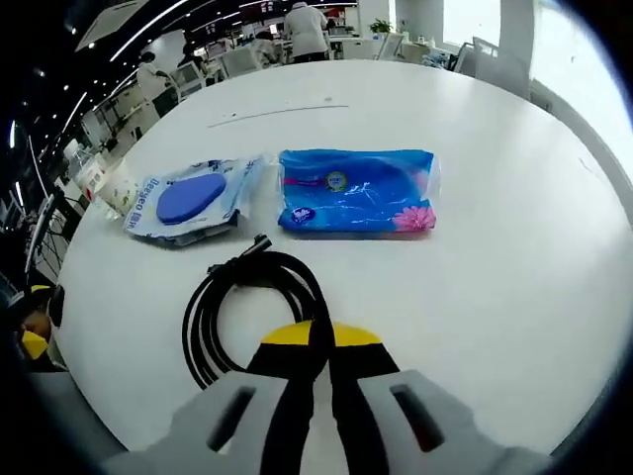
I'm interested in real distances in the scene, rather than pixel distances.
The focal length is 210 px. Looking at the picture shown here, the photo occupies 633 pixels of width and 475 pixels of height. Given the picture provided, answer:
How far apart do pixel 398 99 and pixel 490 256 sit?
344 mm

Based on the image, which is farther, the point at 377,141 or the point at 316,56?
the point at 316,56

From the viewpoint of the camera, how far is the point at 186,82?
174.0cm

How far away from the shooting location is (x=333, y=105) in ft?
1.068

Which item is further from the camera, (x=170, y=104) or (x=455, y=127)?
(x=170, y=104)

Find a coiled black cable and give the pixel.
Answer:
(251, 297)

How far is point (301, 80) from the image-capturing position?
0.469 m

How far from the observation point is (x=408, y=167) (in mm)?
161

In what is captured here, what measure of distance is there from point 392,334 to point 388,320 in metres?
0.011

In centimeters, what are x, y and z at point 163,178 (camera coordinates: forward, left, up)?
(24.7, 23.9, 8.5)

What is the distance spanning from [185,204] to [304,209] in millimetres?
144

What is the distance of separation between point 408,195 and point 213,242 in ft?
0.596

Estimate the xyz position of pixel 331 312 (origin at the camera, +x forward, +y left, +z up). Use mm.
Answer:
(135, -8, -53)

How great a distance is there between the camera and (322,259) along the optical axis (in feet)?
0.520

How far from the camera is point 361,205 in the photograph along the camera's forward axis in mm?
167

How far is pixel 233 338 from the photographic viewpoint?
12.9cm

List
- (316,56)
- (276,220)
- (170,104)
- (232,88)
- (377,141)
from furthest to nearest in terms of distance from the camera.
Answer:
(170,104)
(316,56)
(232,88)
(377,141)
(276,220)

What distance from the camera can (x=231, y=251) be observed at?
0.564 ft
